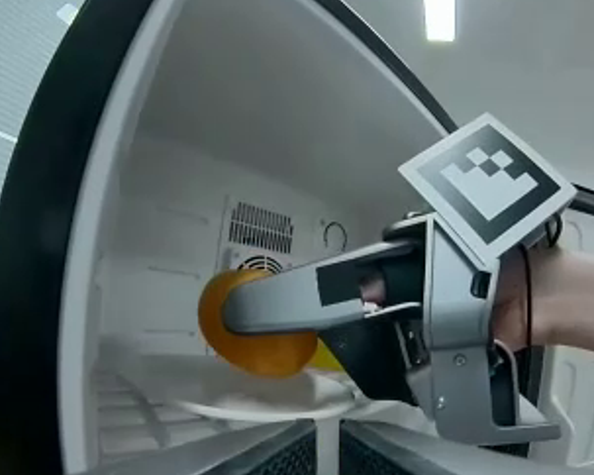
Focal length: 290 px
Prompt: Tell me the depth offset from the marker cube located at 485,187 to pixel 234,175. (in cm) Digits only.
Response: 21.1

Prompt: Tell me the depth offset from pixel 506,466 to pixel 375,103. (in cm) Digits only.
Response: 16.0

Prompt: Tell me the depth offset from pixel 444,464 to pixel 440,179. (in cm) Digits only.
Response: 7.5

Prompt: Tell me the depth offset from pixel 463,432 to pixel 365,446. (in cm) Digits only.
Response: -3.5

